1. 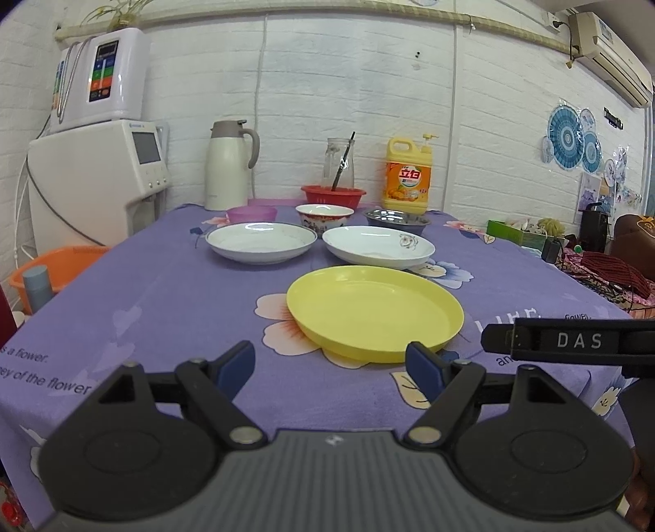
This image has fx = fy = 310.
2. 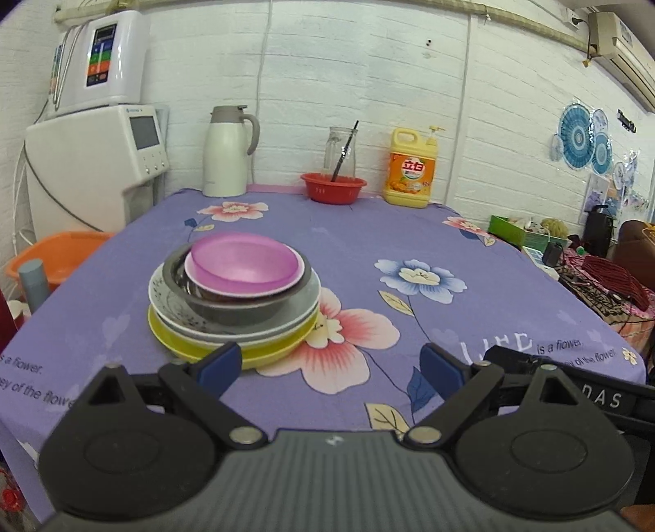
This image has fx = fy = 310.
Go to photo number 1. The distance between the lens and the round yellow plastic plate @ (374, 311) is 322 mm.
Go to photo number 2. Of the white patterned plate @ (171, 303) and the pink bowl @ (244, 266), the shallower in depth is the white patterned plate.
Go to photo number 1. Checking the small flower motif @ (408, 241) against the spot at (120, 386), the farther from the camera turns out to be the small flower motif @ (408, 241).
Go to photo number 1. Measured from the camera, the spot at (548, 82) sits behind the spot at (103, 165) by 339 mm.
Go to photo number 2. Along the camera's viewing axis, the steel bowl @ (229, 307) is 222 mm out.
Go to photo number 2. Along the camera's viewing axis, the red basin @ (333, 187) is 762 mm out.
